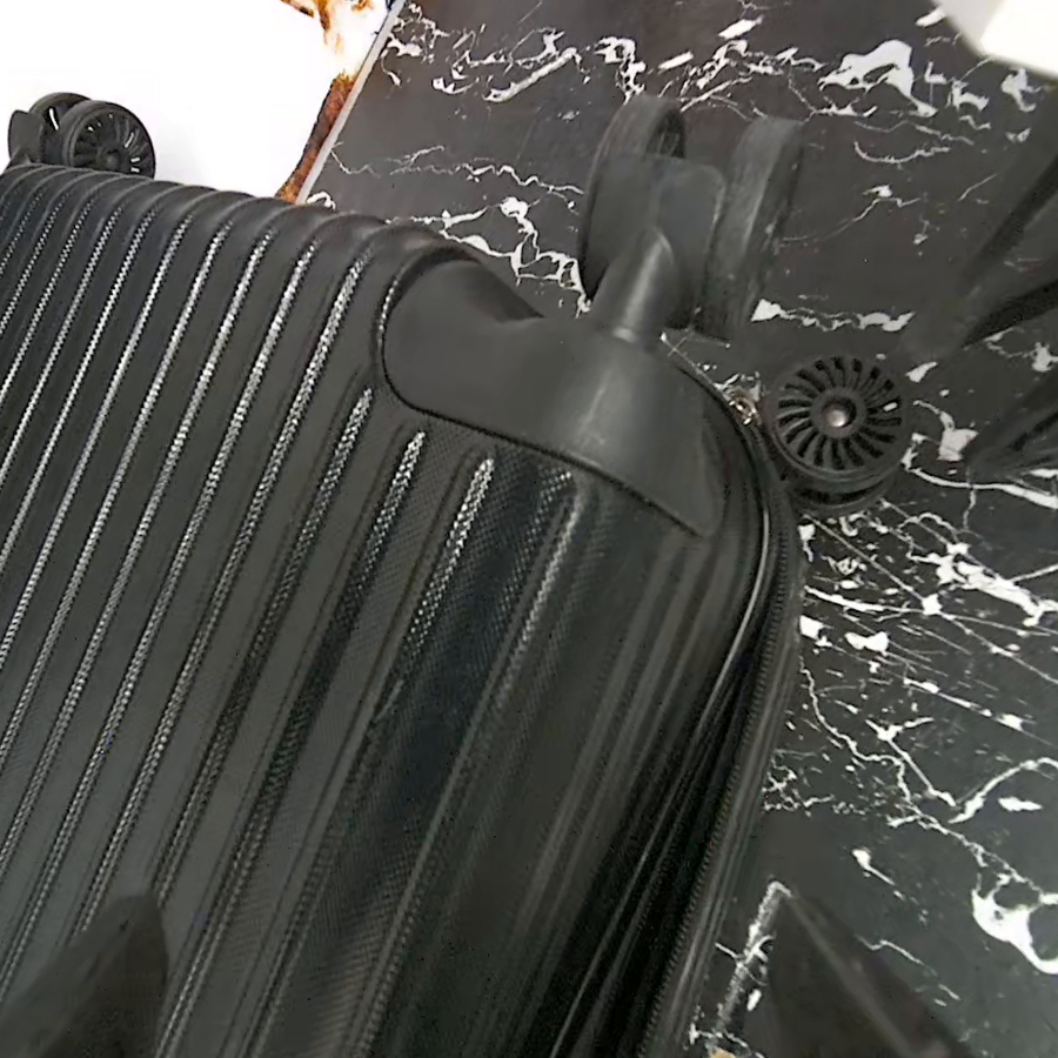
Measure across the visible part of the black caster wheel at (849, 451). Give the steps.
Physical size ≈ 6.6 cm
Opposite edges: (812, 360), (870, 503)
Apparent size = √((870 - 812)² + (503 - 360)²) = 154 px
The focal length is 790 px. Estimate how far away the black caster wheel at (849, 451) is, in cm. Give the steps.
Distance from the camera = focal length · physical size / apparent size = 790 · 6.6 / 154 = 33.9 cm
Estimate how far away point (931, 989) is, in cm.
26.7
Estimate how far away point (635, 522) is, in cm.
15.2
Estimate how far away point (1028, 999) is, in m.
0.26
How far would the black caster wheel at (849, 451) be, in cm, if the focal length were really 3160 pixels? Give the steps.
Distance from the camera = focal length · physical size / apparent size = 3160 · 6.6 / 154 = 135.4 cm
